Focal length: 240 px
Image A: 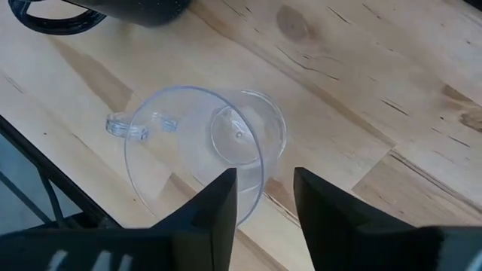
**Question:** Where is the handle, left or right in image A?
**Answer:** Left

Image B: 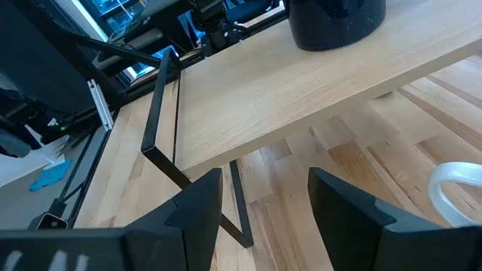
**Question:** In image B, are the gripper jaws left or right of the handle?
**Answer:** Left

